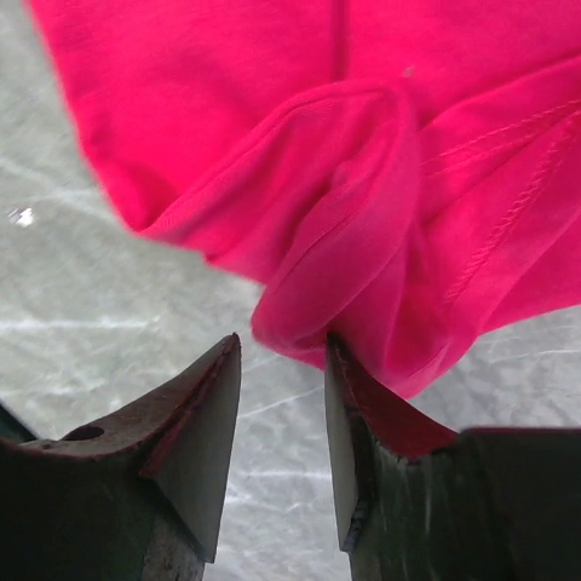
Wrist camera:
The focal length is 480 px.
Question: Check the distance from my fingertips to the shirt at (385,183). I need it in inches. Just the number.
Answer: 2.3

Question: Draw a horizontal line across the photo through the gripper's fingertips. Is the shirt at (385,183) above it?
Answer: yes

